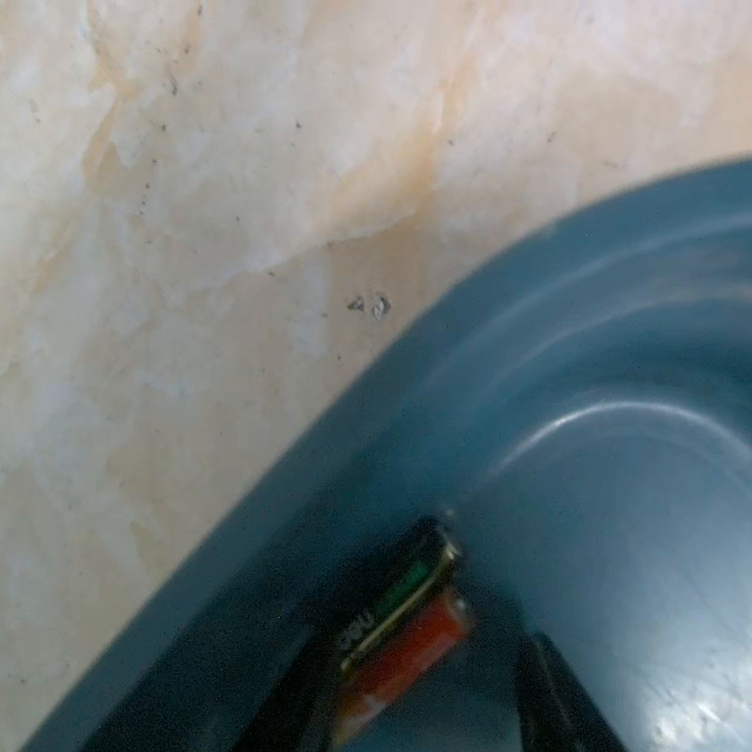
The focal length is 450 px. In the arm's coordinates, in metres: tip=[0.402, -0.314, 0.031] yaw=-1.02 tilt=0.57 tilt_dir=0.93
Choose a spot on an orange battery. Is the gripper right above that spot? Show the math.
Orange battery: at (439, 624)
Going straight down, the gripper lands at: (443, 649)
Gap right in the picture ≈ -0.001 m
Gap up in the picture ≈ 0.006 m
Picture right, in the arm's axes = (cos(yaw), sin(yaw)) = (cos(-1.02), sin(-1.02)) = (0.523, -0.852)
Picture up, in the arm's axes = (-sin(yaw), cos(yaw)) = (0.852, 0.523)
Move = gap right · picture right + gap up · picture up = -0.001 · (0.523, -0.852) + 0.006 · (0.852, 0.523) = (0.005, 0.004) m
Goal = tip + move = (0.402, -0.314) + (0.005, 0.004) = (0.407, -0.310) m
Length of the move = √(0.005² + 0.004²) = 0.006 m
Lined up (within 0.02 m)? 0.006 < 0.02, so yes
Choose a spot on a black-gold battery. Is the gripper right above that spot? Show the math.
Black-gold battery: at (435, 555)
Going straight down, the gripper lands at: (443, 649)
Gap right in the picture ≈ -0.002 m
Gap up in the picture ≈ 0.019 m
Picture right, in the arm's axes = (cos(yaw), sin(yaw)) = (cos(-1.02), sin(-1.02)) = (0.523, -0.852)
Picture up, in the arm's axes = (-sin(yaw), cos(yaw)) = (0.852, 0.523)
Move = gap right · picture right + gap up · picture up = -0.002 · (0.523, -0.852) + 0.019 · (0.852, 0.523) = (0.015, 0.012) m
Goal = tip + move = (0.402, -0.314) + (0.015, 0.012) = (0.417, -0.302) m
Length of the move = √(0.015² + 0.012²) = 0.019 m
Lined up (within 0.02 m)? 0.019 < 0.02, so yes
